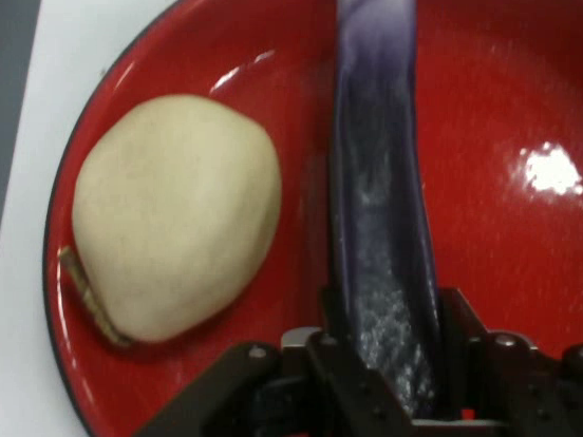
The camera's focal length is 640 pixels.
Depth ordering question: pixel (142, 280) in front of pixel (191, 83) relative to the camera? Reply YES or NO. YES
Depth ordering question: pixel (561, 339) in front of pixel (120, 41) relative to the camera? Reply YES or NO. YES
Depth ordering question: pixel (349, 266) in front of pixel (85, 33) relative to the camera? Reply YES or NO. YES
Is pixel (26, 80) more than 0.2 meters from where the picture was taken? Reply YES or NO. YES
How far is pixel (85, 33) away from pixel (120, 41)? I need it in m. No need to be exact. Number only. 0.02
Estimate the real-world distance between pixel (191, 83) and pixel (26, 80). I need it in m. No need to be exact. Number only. 0.09
